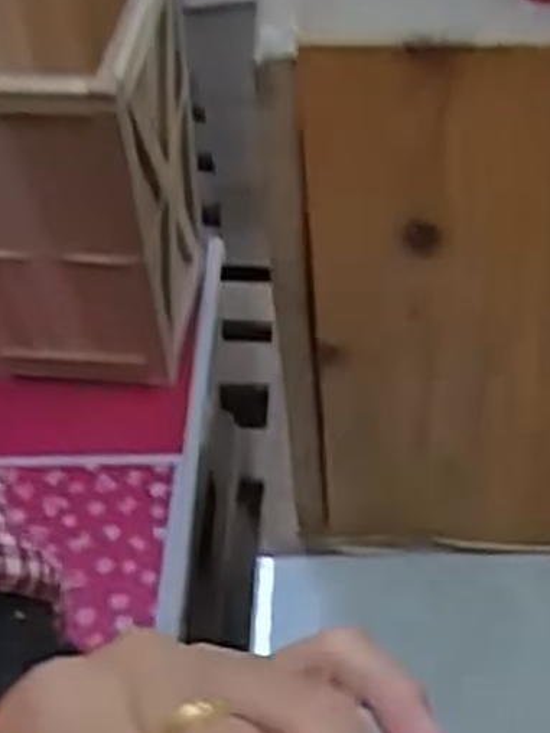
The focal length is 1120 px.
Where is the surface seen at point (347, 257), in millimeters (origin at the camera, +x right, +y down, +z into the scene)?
(36, -53, 559)

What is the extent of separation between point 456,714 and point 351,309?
258 millimetres

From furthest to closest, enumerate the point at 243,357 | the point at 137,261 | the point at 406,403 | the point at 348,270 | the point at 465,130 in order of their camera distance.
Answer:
the point at 243,357 → the point at 137,261 → the point at 406,403 → the point at 348,270 → the point at 465,130

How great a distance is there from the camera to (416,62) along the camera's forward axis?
456mm

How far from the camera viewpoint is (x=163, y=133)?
44.14 inches

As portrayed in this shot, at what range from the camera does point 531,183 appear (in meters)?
0.503

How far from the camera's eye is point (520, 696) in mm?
654

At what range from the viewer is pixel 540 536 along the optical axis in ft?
2.302

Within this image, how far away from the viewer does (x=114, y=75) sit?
3.041 feet

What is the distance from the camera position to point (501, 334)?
0.580 metres

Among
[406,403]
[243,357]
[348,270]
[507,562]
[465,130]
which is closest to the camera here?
[465,130]

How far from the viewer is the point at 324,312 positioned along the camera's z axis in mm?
594

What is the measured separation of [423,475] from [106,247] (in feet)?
1.619

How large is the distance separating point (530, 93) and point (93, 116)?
21.25 inches

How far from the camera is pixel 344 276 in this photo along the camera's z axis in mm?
571

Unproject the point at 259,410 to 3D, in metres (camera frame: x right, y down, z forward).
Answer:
(-0.023, 0.068, 1.714)

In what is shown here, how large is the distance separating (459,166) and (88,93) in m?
0.497

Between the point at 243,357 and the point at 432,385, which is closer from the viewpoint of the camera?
the point at 432,385

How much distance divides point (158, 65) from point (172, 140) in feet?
0.360

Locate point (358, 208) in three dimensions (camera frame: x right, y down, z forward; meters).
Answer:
(0.040, -0.073, 0.531)

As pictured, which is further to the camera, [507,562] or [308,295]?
[507,562]

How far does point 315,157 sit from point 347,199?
0.084 feet

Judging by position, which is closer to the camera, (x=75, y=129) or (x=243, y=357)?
(x=75, y=129)
